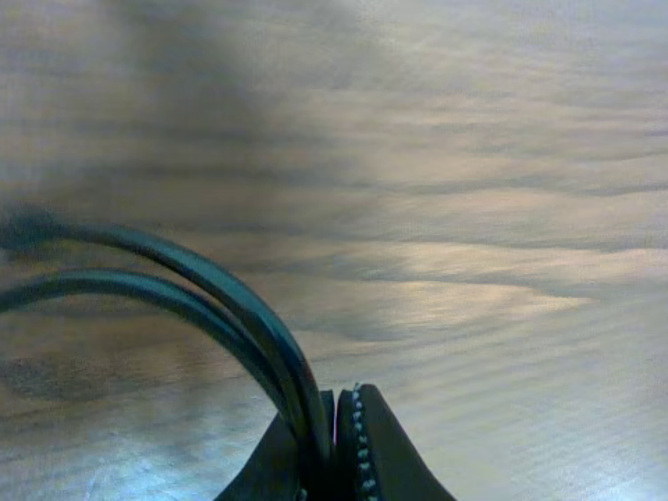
Prompt: Please determine how far apart the surface at (117, 355) and the surface at (407, 120) are.
Response: 12 centimeters

Prompt: Need depth of the surface at (291, 452) from the camera.
Response: 7 centimeters

Prompt: how far away is the surface at (117, 355) from the camera in this shot
Response: 12 centimeters

Prompt: By what amount is the surface at (434, 287) deeper than the surface at (117, 324)?
Response: 4 centimeters

Prompt: How far into the scene is the surface at (407, 120), counting from the camera?
Response: 16 centimeters

Prompt: What is the depth value of the surface at (370, 36)?
Response: 16 centimeters

